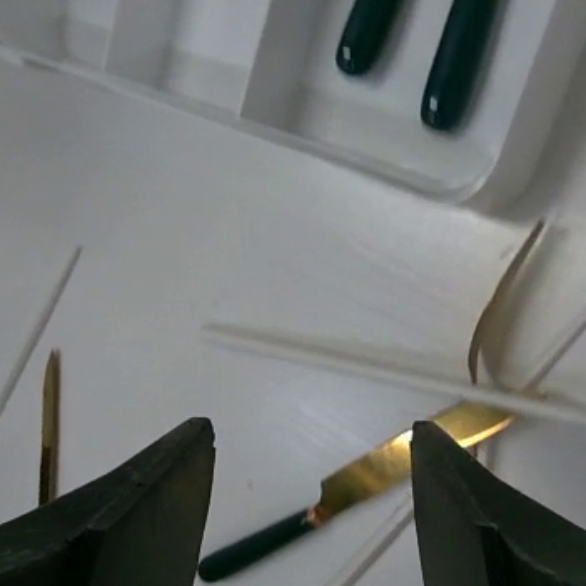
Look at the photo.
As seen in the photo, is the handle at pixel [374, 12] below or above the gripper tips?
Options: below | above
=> above
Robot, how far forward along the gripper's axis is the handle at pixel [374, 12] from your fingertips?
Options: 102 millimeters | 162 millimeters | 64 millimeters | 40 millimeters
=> 162 millimeters
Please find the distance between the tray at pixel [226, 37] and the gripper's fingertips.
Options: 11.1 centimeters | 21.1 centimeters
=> 21.1 centimeters
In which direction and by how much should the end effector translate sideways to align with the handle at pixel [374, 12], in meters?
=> 0.019 meters right.
